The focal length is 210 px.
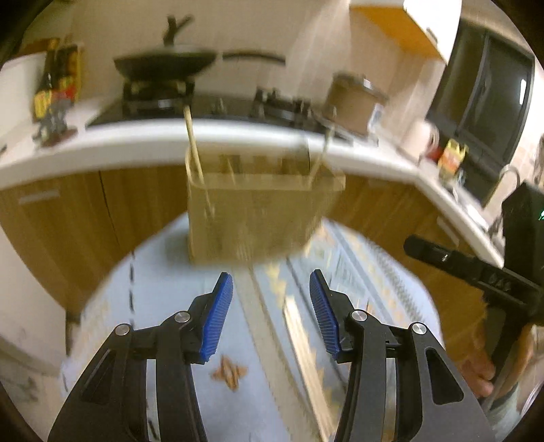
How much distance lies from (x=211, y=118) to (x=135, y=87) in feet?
1.041

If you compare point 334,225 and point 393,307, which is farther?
point 334,225

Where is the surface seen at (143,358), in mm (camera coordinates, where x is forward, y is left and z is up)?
(61, 54, -56)

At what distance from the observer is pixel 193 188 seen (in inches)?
7.22

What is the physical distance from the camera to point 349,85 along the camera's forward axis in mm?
658

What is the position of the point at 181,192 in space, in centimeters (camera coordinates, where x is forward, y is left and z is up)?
(40.2, 18.8, 6.7)

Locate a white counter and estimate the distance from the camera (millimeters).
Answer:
[142, 146], 288 millimeters

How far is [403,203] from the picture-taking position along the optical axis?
0.817 meters

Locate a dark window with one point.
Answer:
(489,89)

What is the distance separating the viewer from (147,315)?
0.675 feet

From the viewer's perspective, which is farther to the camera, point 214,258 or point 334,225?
point 334,225

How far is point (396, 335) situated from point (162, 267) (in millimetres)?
282

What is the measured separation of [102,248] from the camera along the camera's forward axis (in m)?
0.397

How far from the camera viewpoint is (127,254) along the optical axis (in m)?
0.450

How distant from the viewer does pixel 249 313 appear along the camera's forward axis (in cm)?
25.0

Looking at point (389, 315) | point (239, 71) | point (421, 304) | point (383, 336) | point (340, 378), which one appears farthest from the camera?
point (239, 71)

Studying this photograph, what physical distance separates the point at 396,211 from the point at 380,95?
53.0cm

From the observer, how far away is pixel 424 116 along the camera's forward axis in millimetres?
1030

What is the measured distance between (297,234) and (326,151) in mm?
265
